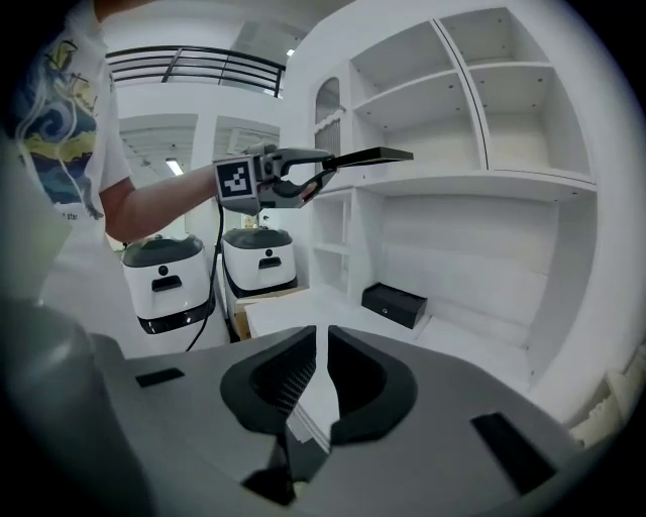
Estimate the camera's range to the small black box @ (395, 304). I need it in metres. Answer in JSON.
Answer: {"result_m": 0.535}
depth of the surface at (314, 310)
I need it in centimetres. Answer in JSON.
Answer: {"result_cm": 61.8}
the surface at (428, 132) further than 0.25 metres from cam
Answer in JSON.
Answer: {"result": true}
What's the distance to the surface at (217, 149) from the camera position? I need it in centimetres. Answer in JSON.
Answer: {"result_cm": 201.0}
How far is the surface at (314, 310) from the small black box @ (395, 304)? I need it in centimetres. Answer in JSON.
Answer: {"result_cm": 32.4}
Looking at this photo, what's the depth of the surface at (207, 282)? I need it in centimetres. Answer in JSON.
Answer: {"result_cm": 78.6}
